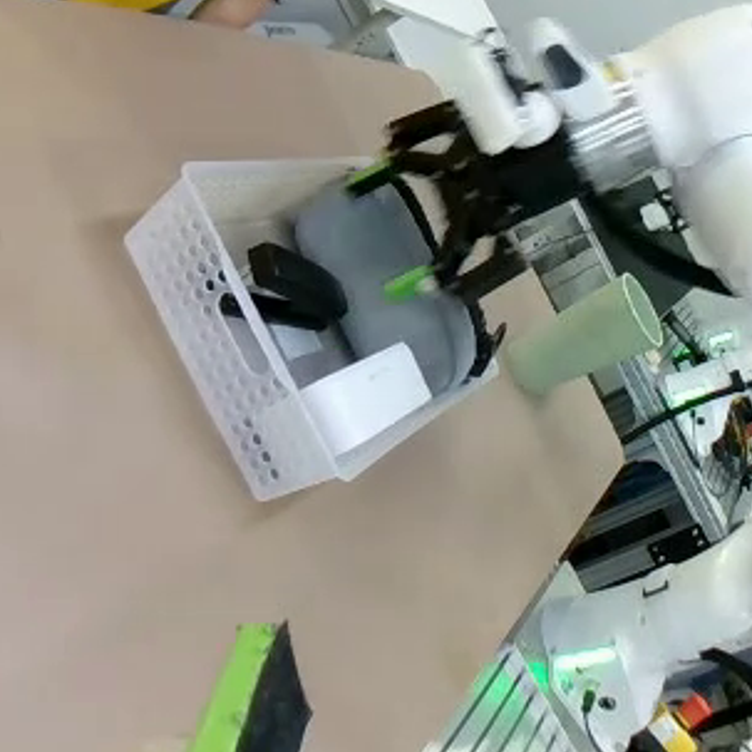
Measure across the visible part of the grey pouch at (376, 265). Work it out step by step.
Physical span ≈ 18.3 cm
Opposite edges: (333, 187), (447, 390)
Span in pixels = √((447 − 333)² + (390 − 187)²) = 233 px
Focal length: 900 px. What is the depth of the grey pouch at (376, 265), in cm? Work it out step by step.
Depth = focal length × physical span / span in pixels = 900 × 18.3 / 233 = 70.7 cm
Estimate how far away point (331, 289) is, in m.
0.67
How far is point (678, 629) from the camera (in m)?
1.01
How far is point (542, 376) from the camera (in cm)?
99.6
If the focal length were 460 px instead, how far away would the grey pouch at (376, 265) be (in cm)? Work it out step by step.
Depth = focal length × physical span / span in pixels = 460 × 18.3 / 233 = 36.1 cm
